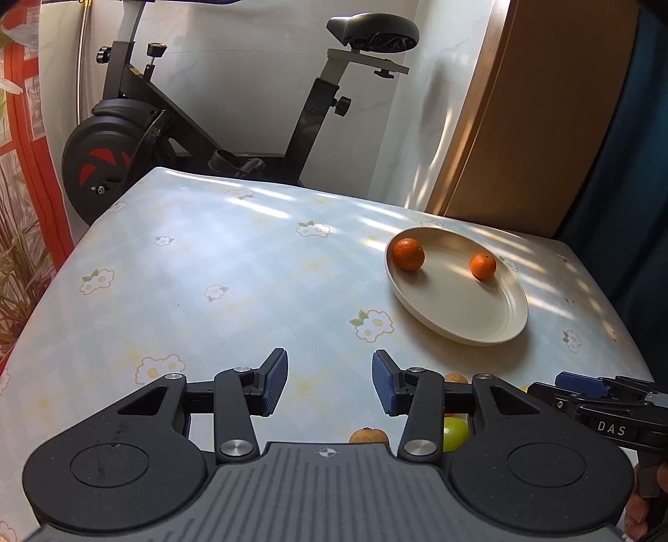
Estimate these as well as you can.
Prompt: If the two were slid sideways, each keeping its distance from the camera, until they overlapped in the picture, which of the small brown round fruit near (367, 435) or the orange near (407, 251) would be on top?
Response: the small brown round fruit

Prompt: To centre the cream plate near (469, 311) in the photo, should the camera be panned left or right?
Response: right

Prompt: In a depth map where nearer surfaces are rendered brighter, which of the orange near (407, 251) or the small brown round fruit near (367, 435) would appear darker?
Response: the orange

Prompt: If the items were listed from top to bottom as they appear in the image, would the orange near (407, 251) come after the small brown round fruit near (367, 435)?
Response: no

